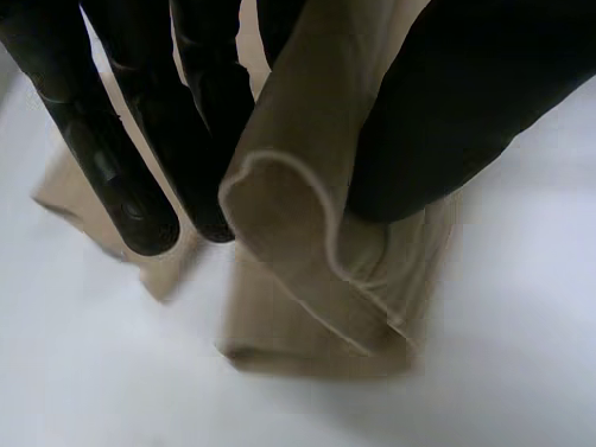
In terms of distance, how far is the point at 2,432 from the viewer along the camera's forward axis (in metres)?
0.356

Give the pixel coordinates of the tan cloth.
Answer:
[297, 231]

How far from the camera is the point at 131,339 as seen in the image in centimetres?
35.3

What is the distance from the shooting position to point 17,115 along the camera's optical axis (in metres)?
0.597

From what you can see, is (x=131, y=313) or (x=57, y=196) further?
(x=57, y=196)

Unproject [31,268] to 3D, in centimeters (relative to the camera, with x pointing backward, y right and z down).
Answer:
(-41.7, -24.7, 4.2)

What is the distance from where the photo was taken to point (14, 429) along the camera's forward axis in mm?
353

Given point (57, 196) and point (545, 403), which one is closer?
point (545, 403)

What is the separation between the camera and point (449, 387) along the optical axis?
269 mm

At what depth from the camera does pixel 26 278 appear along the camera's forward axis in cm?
41.5

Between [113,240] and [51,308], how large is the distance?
8.1 centimetres

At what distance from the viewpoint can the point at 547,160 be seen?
1.011 feet

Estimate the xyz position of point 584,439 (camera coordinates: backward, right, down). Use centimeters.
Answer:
(-23.8, 14.6, 11.0)

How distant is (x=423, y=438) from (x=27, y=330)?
0.332 m

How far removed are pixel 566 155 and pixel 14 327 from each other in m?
0.452

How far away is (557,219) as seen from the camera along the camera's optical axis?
290 millimetres

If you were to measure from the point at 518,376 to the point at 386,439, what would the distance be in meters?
0.082

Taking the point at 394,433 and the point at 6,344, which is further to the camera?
the point at 6,344
